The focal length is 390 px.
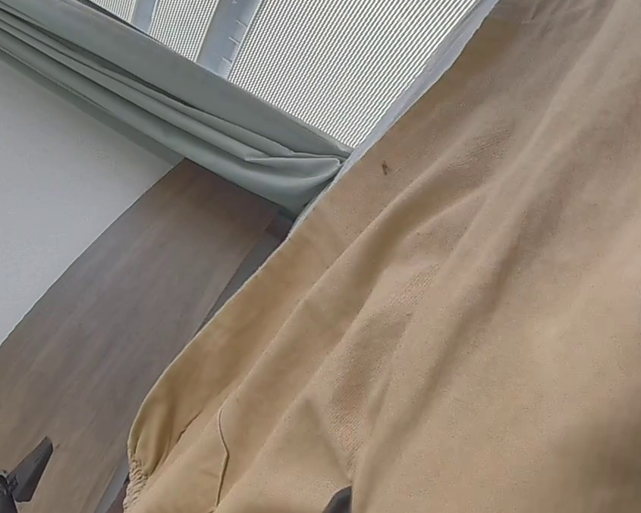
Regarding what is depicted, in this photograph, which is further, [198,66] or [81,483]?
[198,66]

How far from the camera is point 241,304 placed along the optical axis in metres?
0.300

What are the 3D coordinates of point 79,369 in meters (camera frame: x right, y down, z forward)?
(-0.574, 0.253, 0.839)

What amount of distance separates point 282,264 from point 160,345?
0.803 metres

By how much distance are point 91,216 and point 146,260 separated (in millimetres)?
241

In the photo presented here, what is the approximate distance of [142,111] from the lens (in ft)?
4.019

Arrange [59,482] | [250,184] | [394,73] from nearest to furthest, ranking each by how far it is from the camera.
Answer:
[59,482] → [394,73] → [250,184]

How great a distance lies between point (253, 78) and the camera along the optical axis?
1.189m

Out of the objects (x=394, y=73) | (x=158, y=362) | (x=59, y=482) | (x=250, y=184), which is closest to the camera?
(x=59, y=482)

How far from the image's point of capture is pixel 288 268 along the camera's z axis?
0.286m

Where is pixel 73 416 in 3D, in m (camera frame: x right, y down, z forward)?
(-0.561, 0.343, 0.772)

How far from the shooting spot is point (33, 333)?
84.1cm

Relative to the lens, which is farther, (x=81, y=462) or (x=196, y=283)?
(x=196, y=283)

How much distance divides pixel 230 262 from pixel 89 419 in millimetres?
591

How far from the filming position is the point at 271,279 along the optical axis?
292 millimetres

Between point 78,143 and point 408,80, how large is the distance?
1.103 meters

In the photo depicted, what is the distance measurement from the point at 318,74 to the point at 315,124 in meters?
0.159

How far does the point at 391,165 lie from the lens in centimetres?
23.7

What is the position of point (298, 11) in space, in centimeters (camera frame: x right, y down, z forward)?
(-7.8, -69.9, 103.2)

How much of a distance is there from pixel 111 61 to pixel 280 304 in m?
1.277

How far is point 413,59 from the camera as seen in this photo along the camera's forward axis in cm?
102.2

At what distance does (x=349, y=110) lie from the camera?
1167mm

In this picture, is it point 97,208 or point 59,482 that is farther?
point 97,208
